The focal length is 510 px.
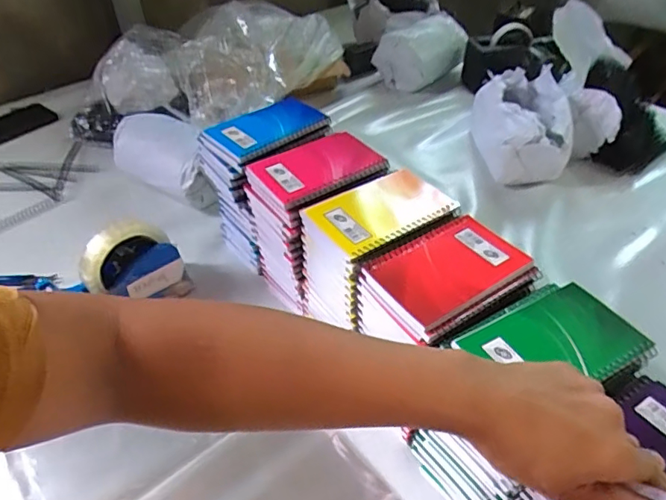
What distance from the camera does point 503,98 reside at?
0.831m

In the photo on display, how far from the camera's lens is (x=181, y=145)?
0.734 meters

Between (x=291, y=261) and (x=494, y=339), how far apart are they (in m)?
0.249

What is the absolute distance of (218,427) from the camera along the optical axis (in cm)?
29.4

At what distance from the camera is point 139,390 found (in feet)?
0.895

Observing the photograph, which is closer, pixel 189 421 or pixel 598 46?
pixel 189 421

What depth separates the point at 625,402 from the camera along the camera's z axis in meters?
0.377

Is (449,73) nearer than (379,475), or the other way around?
(379,475)

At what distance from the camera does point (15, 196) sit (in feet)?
2.666

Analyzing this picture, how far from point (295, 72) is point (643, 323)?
720 millimetres

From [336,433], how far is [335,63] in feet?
2.525

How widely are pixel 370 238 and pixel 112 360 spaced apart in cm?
25.6

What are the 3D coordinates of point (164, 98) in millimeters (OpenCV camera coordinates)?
(-289, -260, 878)

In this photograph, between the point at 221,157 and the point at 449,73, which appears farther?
the point at 449,73

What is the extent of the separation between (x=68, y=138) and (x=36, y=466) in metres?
0.633

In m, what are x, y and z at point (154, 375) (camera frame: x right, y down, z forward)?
(-0.095, 0.066, 0.270)

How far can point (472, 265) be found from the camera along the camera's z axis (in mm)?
463

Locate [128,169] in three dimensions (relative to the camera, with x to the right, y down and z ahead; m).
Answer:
(-0.323, -0.127, 0.808)

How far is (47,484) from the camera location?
0.481 m

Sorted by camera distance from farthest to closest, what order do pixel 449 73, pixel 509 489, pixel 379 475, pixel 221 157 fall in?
pixel 449 73
pixel 221 157
pixel 379 475
pixel 509 489

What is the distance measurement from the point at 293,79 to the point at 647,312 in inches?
28.08

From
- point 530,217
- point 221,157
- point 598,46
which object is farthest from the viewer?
point 598,46

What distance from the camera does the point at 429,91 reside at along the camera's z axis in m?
1.062
